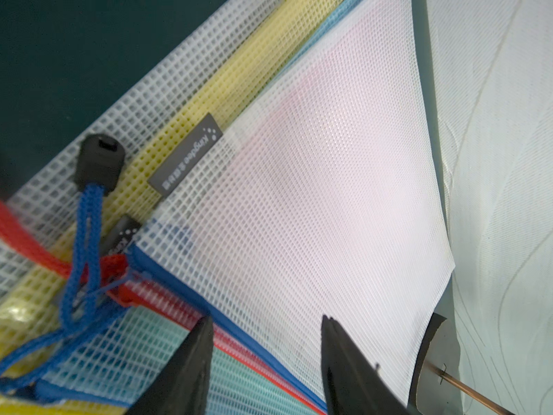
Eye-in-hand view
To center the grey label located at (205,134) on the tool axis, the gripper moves twenty-seven millimetres to the left and sixty-eight millimetres up.
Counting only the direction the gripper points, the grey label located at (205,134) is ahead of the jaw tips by thirty-six millimetres.
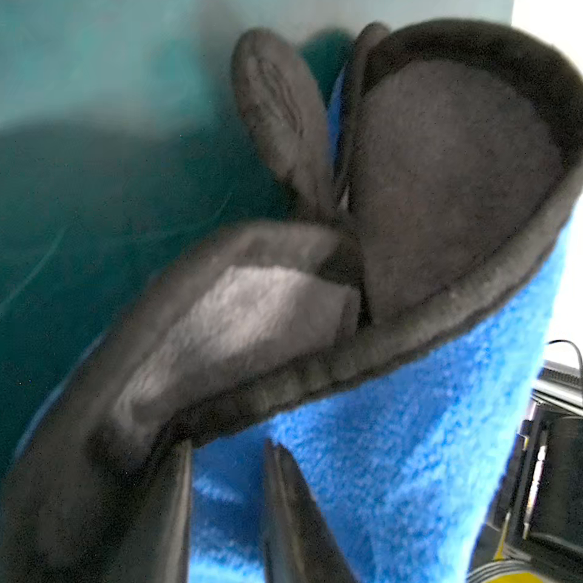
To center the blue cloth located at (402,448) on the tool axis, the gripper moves forty millimetres to the right and three millimetres up.
